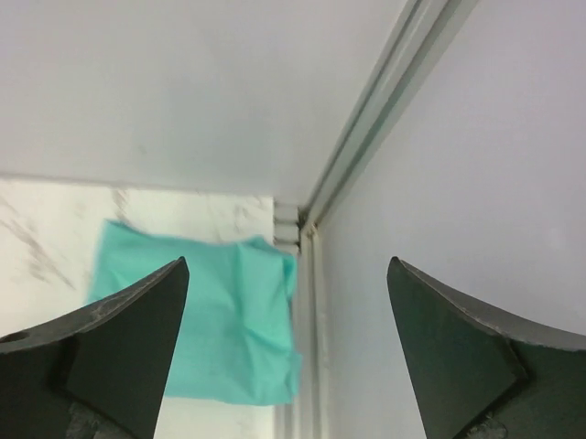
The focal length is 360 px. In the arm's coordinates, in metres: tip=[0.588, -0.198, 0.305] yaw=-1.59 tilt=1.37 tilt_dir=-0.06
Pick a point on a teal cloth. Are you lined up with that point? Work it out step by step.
Teal cloth: at (236, 357)
Spot straight below the gripper: (238, 358)
Error right in the picture ≈ -0.002 m
Error up in the picture ≈ 0.002 m
Picture right, in the arm's axes = (cos(yaw), sin(yaw)) = (cos(-1.59), sin(-1.59)) = (-0.019, -1.000)
Picture up, in the arm's axes = (-sin(yaw), cos(yaw)) = (1.000, -0.019)
Move = error right · picture right + error up · picture up = -0.002 · (-0.019, -1.000) + 0.002 · (1.000, -0.019) = (0.002, 0.002) m
Goal = tip + move = (0.588, -0.198) + (0.002, 0.002) = (0.590, -0.196) m
Length of the move = √(0.002² + 0.002²) = 0.003 m
Lined up (within 0.02 m)? 0.003 < 0.02, so yes
